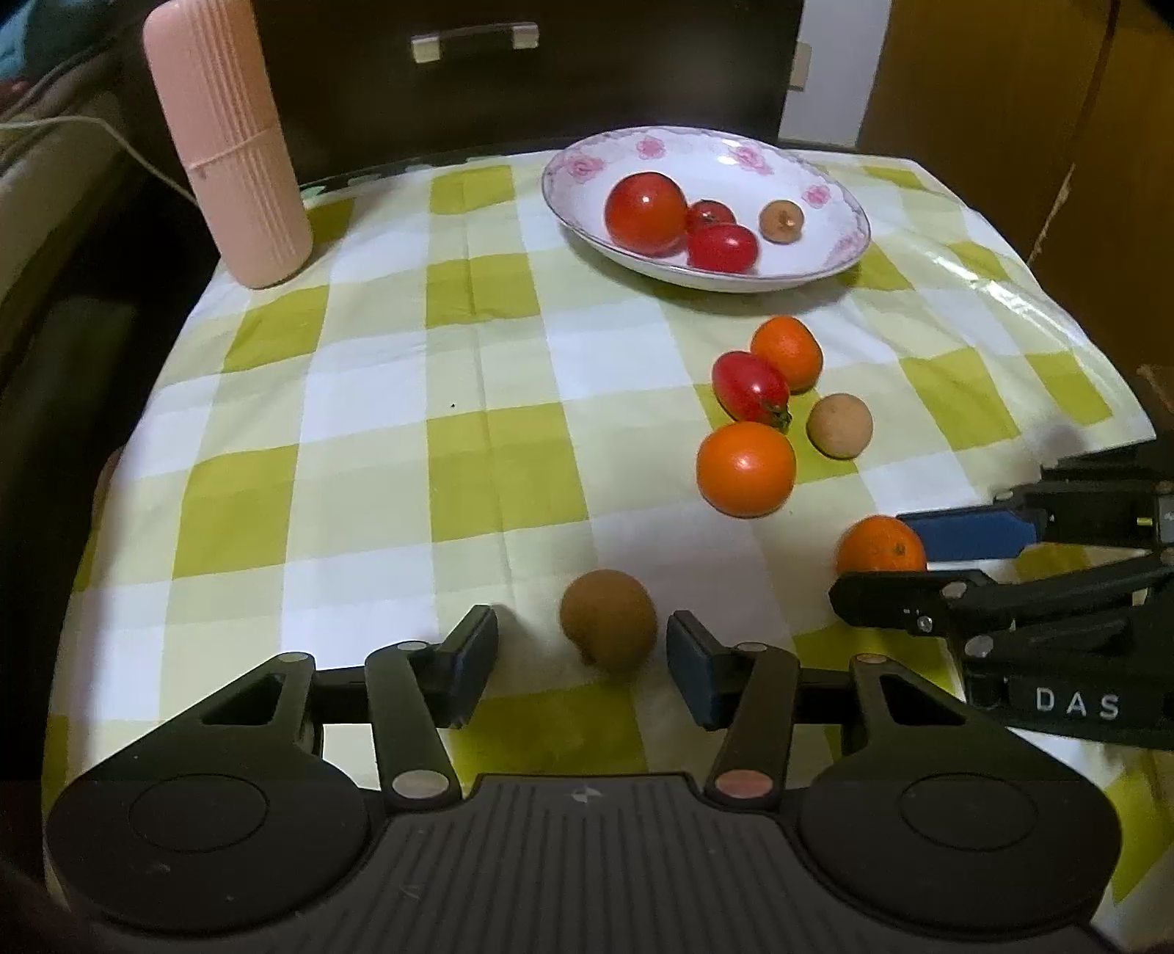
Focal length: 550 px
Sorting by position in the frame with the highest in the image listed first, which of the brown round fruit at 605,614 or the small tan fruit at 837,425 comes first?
the small tan fruit
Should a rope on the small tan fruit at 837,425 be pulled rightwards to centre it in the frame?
no
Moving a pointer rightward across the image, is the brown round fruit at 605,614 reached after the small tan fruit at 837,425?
no
